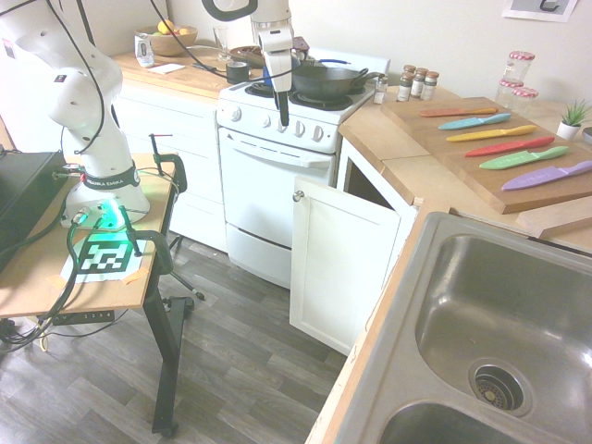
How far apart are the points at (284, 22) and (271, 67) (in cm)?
10.0
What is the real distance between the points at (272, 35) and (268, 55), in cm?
3.9
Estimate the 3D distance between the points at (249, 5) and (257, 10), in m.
0.025
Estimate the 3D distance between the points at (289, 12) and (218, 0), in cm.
14.7
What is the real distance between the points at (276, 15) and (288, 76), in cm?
12.0
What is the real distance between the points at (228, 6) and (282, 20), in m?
0.114
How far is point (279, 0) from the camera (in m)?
0.727
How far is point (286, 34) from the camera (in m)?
0.743
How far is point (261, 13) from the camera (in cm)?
73.8
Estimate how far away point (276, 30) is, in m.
0.750
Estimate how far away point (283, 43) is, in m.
0.733
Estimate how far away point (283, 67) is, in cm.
75.1
